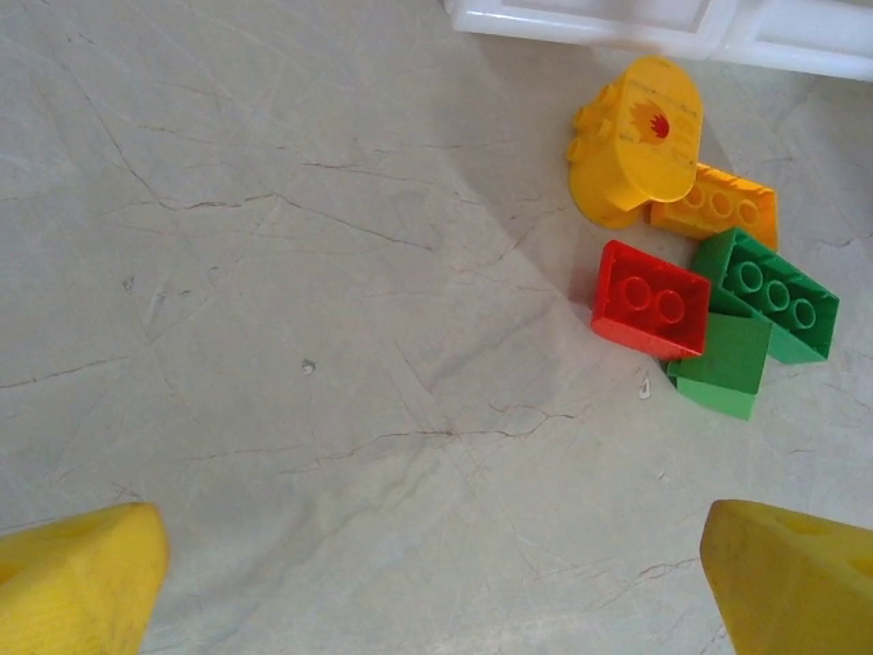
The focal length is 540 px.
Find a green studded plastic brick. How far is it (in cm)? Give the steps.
Pixel: (756, 285)
Endpoints: (699, 251), (830, 344)
Apparent size = sqrt((830 - 699)^2 + (344 - 251)^2) = 161 px
Physical size ≈ 6.9 cm
Depth = focal length * physical size / apparent size = 540 * 6.9 / 161 = 23.1 cm
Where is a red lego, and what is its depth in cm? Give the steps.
Pixel: (649, 300)
Endpoints: (636, 348), (667, 262)
Apparent size = sqrt((667 - 636)^2 + (348 - 262)^2) = 91 px
Physical size ≈ 3.5 cm
Depth = focal length * physical size / apparent size = 540 * 3.5 / 91 = 20.8 cm
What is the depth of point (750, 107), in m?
0.27
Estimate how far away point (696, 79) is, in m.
0.26
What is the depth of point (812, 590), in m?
0.07
